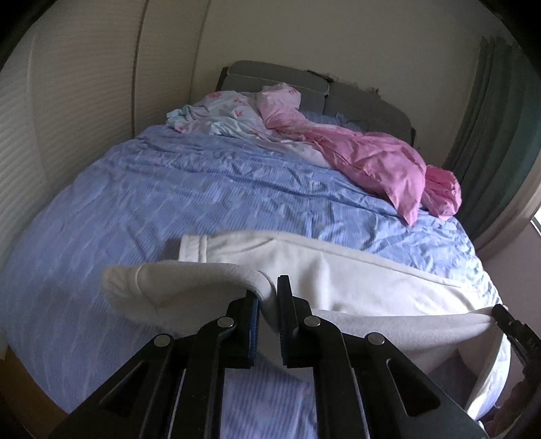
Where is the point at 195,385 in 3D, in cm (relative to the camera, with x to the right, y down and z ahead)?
(-2.1, 4.5, 4.4)

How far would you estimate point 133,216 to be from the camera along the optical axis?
0.385m

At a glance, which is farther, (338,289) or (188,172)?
(188,172)

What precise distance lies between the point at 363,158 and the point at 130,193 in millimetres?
726

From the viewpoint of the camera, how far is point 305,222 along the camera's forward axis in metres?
0.468

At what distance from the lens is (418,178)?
63.2 cm

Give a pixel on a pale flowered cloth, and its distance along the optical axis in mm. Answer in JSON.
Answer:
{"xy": [216, 115], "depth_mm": 846}

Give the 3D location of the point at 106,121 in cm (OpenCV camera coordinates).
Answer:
(-104.4, -69.7, 89.8)

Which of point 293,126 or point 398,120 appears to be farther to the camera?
point 398,120

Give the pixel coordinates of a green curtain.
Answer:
(490, 118)

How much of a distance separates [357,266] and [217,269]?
358mm

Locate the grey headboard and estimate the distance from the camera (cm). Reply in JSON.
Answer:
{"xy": [281, 78], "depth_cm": 143.7}

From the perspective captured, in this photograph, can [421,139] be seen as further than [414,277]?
Yes

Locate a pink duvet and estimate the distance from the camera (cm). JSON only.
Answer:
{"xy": [372, 162], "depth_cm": 62.7}

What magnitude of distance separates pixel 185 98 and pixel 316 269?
2184 millimetres

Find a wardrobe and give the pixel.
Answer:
(85, 84)

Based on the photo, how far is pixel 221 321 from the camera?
2.99 inches

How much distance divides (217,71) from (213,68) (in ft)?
0.191

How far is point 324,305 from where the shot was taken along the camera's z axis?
322 millimetres

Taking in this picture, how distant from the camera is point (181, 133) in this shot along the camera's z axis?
75.3 cm

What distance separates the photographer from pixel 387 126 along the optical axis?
4.950 ft

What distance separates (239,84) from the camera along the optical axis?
1447mm

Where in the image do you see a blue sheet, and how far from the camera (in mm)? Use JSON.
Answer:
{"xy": [203, 189], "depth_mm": 475}
